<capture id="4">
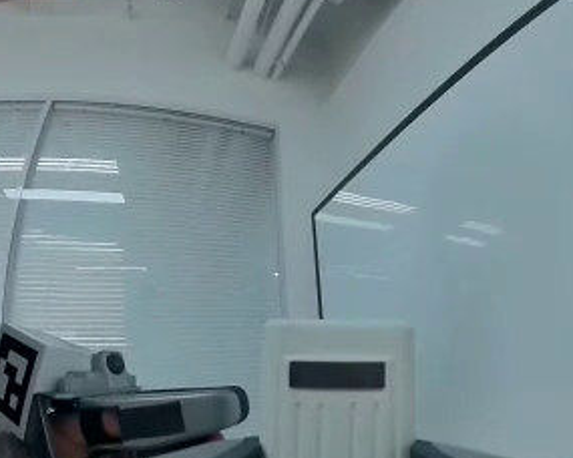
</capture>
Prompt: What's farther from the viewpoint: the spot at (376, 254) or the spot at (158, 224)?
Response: spot at (158, 224)

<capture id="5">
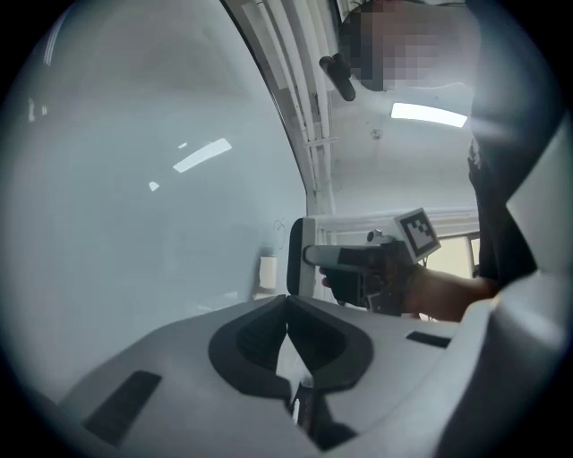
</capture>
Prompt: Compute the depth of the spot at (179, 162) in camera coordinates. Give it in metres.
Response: 0.08

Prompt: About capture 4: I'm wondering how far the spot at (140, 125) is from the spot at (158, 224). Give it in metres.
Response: 0.51

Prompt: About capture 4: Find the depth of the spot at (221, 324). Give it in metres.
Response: 1.21

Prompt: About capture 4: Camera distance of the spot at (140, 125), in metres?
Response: 1.40

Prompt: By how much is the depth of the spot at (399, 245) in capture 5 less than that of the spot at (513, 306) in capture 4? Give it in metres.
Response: 0.21

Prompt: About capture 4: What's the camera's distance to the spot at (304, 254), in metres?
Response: 1.43

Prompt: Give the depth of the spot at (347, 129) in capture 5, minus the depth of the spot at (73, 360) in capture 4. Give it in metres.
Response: 1.53

